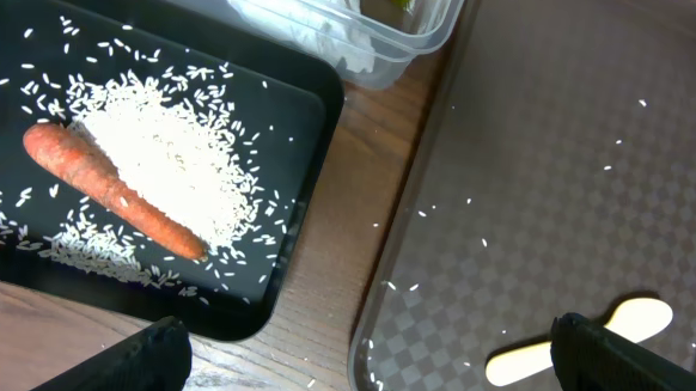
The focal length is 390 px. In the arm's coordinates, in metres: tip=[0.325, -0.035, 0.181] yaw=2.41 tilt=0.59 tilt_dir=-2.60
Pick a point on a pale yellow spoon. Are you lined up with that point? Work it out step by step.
Pale yellow spoon: pixel (642, 317)
Spot straight below the gripper: (315, 272)
Error right in the image ≈ 0.263 m
Error up in the image ≈ -0.037 m
Image right, in the arm's axes = (cos(yaw), sin(yaw)) = (cos(2.41), sin(2.41)) = (-0.744, 0.668)
Image up, in the arm's axes = (-sin(yaw), cos(yaw)) = (-0.668, -0.744)
Move = error right × image right + error up × image up = 0.263 × (-0.744, 0.668) + (-0.037) × (-0.668, -0.744) = (-0.171, 0.203) m
Target = tip + move = (0.325, -0.035) + (-0.171, 0.203) = (0.154, 0.168) m
Length of the move = √((-0.171)² + 0.203²) = 0.265 m
Lined up (within 0.02 m)? 0.265 ≥ 0.02, so no
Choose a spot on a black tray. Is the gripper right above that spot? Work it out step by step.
Black tray: pixel (284, 85)
Spot straight below the gripper: (315, 272)
Error right in the image ≈ -0.026 m
Error up in the image ≈ 0.137 m
Image right, in the arm's axes = (cos(yaw), sin(yaw)) = (cos(2.41), sin(2.41)) = (-0.744, 0.668)
Image up, in the arm's axes = (-sin(yaw), cos(yaw)) = (-0.668, -0.744)
Move = error right × image right + error up × image up = -0.026 × (-0.744, 0.668) + 0.137 × (-0.668, -0.744) = (-0.072, -0.119) m
Target = tip + move = (0.325, -0.035) + (-0.072, -0.119) = (0.253, -0.154) m
Length of the move = √((-0.072)² + (-0.119)²) = 0.139 m
Lined up (within 0.02 m)? 0.139 ≥ 0.02, so no
